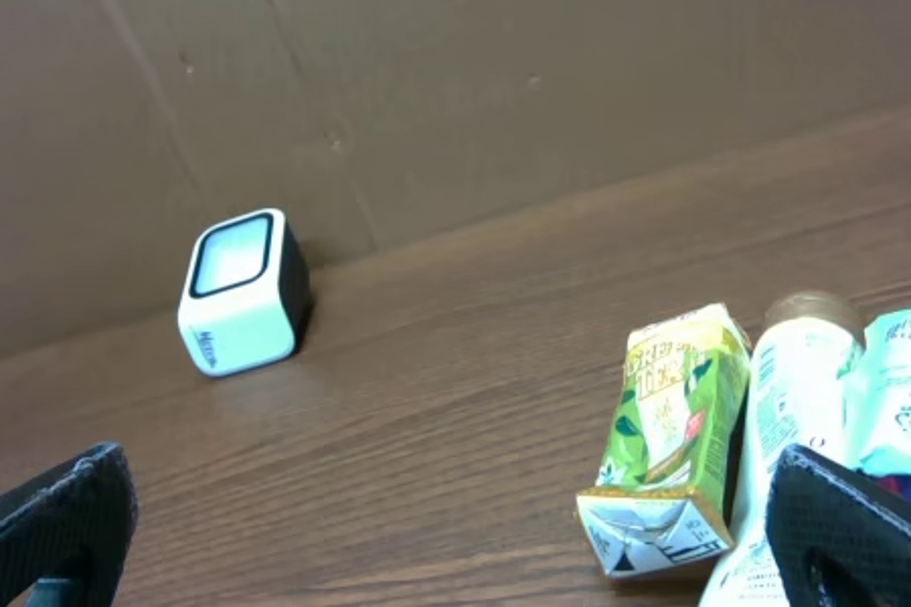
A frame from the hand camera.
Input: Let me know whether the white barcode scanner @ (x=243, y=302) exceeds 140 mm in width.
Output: no
